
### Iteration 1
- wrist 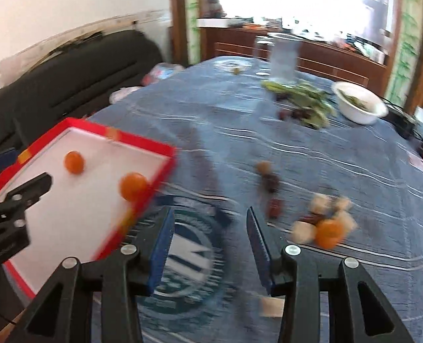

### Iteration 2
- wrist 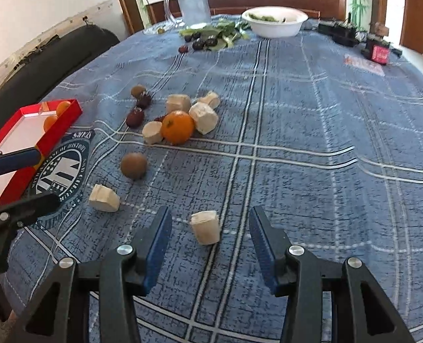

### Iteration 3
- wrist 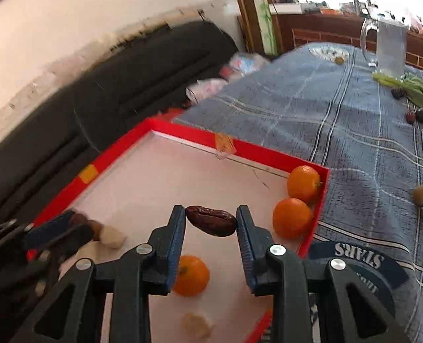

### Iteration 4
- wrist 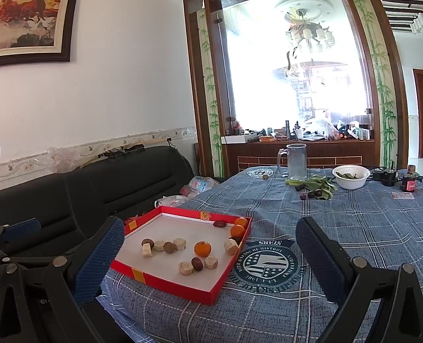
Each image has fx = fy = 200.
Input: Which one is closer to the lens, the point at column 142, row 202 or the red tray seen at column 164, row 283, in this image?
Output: the red tray seen at column 164, row 283
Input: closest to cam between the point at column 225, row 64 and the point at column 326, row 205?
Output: the point at column 326, row 205
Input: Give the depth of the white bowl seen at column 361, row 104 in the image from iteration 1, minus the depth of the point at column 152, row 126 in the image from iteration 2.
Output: 176 mm
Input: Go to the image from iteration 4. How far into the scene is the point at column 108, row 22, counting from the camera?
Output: roughly 1134 mm
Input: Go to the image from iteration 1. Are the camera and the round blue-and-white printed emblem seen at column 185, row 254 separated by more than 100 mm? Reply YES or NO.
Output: YES
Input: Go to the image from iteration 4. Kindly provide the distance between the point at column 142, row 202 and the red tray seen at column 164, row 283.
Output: roughly 1019 mm
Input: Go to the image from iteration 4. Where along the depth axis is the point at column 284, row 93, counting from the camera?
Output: roughly 1509 mm
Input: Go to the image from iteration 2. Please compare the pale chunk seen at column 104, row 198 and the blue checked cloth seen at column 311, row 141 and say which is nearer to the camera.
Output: the pale chunk
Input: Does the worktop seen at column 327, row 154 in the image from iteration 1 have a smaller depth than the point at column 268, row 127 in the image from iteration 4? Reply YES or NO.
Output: YES
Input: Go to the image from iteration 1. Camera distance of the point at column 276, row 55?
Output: roughly 443 mm
